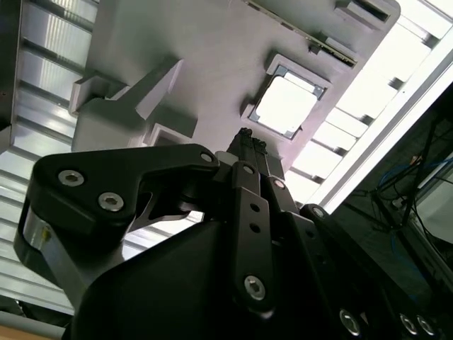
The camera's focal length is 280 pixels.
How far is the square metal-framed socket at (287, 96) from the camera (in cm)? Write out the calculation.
True span ≈ 6.2 cm
Opposite edges: (269, 131), (303, 67)
Span in pixels = √((303 − 269)² + (131 − 67)²) = 72 px
Distance = focal length × true span / span in pixels = 280 × 6.2 / 72 = 24.1 cm
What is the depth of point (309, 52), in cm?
23.3
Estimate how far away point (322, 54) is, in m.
0.21
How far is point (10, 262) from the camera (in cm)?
40.2
